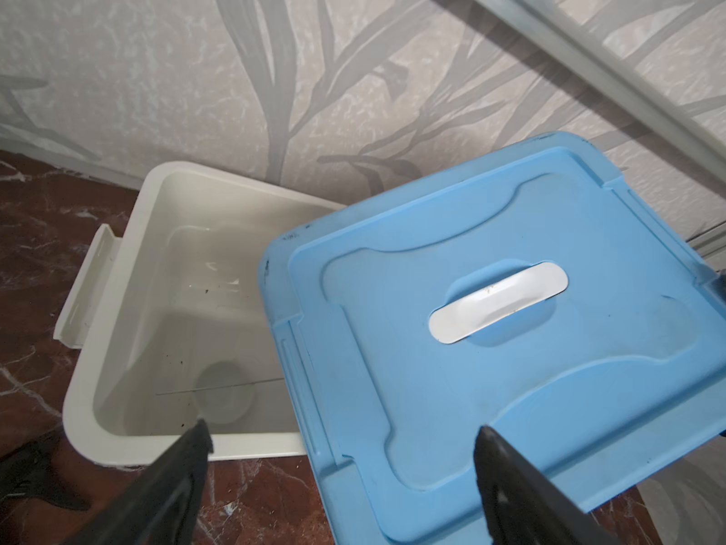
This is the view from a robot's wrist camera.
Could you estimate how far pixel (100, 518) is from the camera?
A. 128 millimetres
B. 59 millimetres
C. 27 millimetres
B

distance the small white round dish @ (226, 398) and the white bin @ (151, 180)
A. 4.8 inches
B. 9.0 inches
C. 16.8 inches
B

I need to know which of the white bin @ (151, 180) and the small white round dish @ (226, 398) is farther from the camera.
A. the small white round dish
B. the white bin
A

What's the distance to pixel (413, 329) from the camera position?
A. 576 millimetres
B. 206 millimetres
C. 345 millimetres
B

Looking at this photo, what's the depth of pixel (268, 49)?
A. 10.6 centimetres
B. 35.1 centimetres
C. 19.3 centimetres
B

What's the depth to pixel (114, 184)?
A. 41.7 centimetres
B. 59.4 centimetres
A

